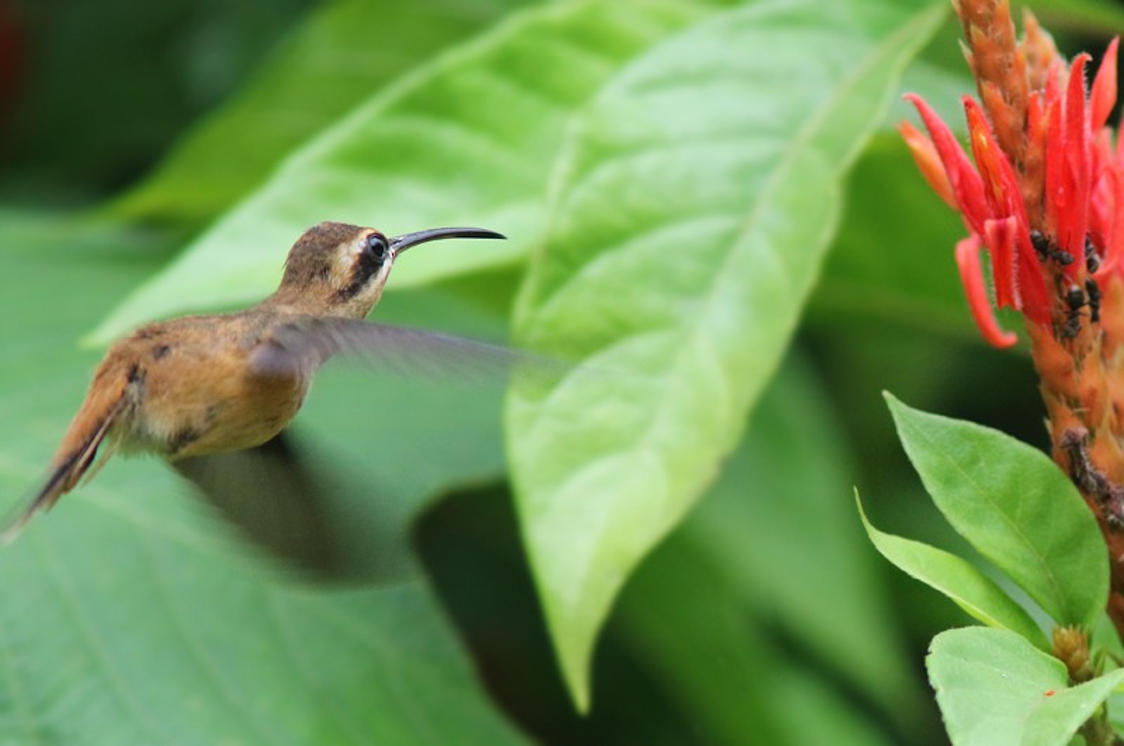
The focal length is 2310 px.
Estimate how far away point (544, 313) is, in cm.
56.0
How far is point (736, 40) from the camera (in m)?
0.62
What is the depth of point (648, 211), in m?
0.58
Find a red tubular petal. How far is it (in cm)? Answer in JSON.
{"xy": [1075, 165], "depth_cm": 41.2}
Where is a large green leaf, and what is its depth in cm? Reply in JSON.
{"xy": [1012, 512], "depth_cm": 41.3}
